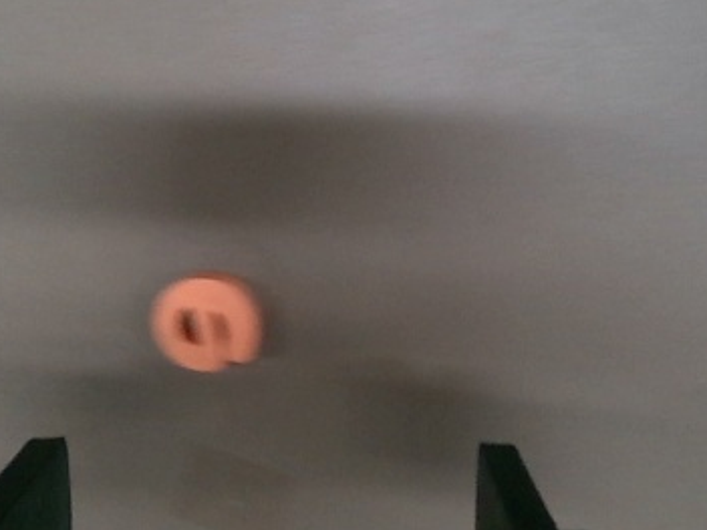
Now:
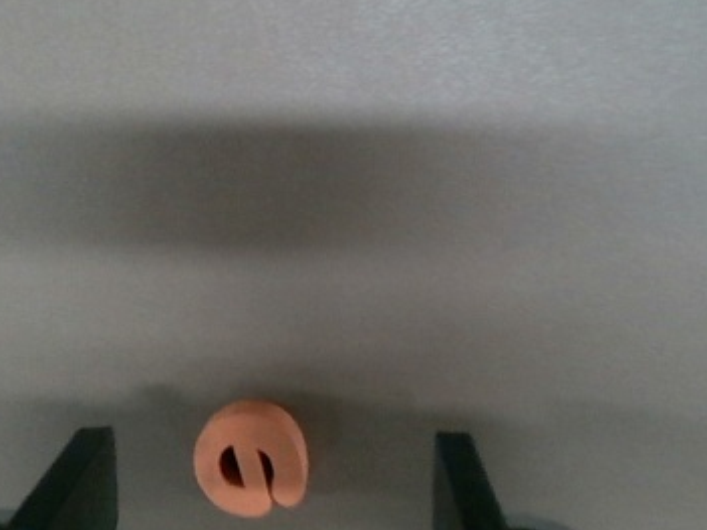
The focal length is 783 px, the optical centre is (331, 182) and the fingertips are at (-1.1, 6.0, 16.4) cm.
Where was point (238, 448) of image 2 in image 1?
[194, 308]
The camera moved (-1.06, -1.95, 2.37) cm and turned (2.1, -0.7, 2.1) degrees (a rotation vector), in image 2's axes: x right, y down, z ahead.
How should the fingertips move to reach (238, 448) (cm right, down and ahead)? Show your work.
In image 1: (194, 308)
Lens distortion: small
Without the rotation = (194, 308) rotated by (-2.1, 0.7, -2.1) degrees = (208, 342)
Shift in y = 342 − 448 = -106 px
Pixels from centre = 342 − 182 = 160 px
Depth = (focal length × move down − pixels from centre × move ahead) ÷ shift = (783 × (-1.95) − 160 × 2.37) ÷ (-106) = (-1526.85 − 379.2) ÷ (-106) = -1906.05 ÷ (-106) = 18.0 cm
Right of the camera = (x − centre x) × depth ÷ focal length = (238 − 331) × 18.0 ÷ 783 = -2.1 cm
Down from the camera = (y − centre y) × depth ÷ focal length = (448 − 182) × 18.0 ÷ 783 = 6.1 cm
From the fingertips = (right, down, depth) − fingertips = (-2.1, 6.1, 18.0) − (-1.1, 6.0, 16.4) = (-1.0, 0.1, 1.6) cm
Would closing now pinch that exact spot? no
